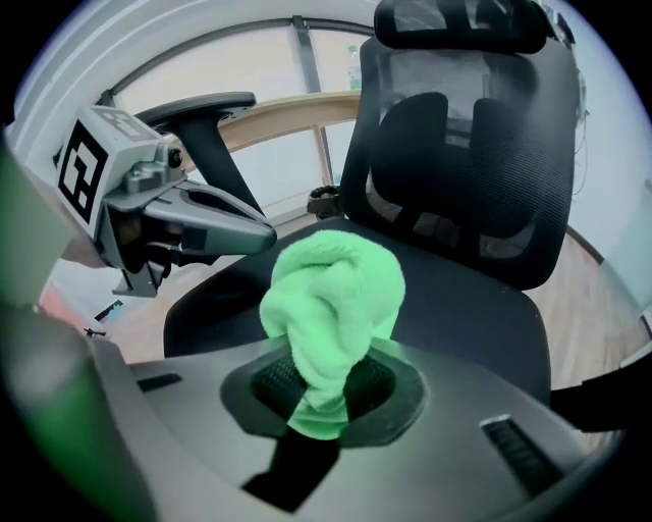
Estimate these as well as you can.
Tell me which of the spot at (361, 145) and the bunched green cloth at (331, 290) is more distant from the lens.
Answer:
The spot at (361, 145).
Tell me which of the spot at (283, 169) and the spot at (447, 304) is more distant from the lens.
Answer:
The spot at (283, 169).
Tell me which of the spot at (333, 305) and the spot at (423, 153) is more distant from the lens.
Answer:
The spot at (423, 153).
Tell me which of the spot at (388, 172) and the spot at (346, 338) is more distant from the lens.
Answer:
The spot at (388, 172).
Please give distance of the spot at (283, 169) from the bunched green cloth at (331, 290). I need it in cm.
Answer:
About 160.7 cm.
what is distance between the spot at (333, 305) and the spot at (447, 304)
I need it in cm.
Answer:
About 19.2 cm.
